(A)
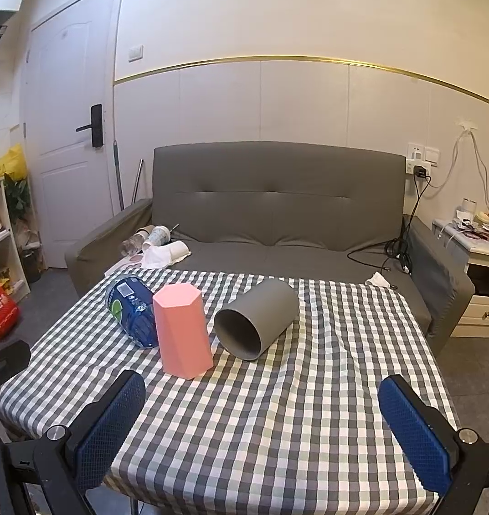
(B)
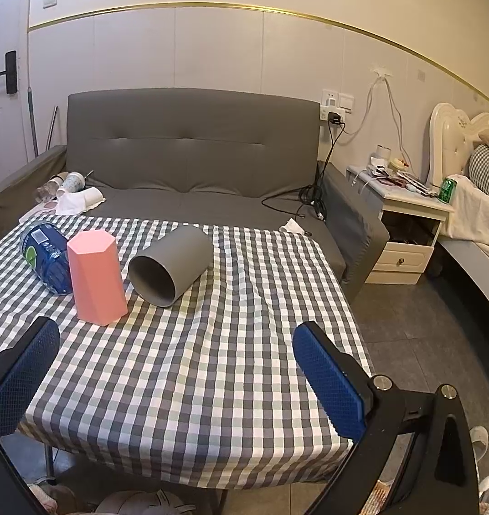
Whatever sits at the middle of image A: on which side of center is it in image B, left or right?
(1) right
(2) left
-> (2)
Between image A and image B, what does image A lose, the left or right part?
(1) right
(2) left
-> (1)
